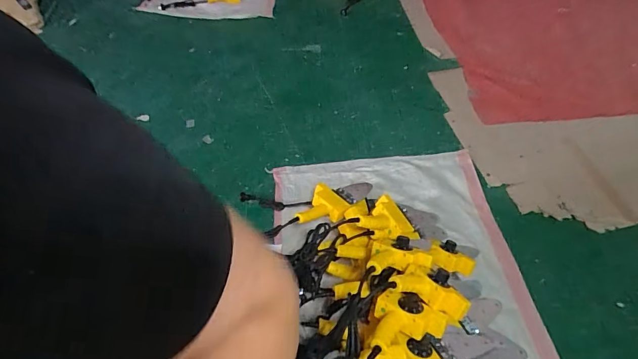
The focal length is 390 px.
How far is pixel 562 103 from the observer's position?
1.556 metres

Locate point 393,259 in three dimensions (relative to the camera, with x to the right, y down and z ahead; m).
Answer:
(0.160, 0.172, 0.839)

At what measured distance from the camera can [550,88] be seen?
1.635 meters

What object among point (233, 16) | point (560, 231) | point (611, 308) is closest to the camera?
point (611, 308)

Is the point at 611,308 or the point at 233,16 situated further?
the point at 233,16

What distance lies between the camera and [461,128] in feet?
4.796

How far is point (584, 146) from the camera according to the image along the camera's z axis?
1386 mm

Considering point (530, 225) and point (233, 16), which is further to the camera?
point (233, 16)

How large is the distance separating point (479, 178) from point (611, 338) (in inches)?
22.27

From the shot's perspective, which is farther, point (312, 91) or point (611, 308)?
point (312, 91)

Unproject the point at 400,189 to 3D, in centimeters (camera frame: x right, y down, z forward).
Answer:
(27.1, 3.5, 130.1)

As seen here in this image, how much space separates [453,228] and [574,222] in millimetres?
380

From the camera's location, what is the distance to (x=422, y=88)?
160.2 cm

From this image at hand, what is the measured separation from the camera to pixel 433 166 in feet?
4.497

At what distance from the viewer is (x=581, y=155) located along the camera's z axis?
1.355 m

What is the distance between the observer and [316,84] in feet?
5.215

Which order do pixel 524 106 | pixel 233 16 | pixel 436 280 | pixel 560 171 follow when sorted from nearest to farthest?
pixel 436 280, pixel 560 171, pixel 524 106, pixel 233 16

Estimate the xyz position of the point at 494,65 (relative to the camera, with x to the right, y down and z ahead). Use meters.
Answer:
(0.761, -0.494, 1.688)

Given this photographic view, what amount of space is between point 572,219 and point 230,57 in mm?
1442

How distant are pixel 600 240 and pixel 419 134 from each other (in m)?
0.650

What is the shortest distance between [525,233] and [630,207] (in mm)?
364

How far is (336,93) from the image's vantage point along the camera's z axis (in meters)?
1.576

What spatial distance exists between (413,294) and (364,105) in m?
0.952
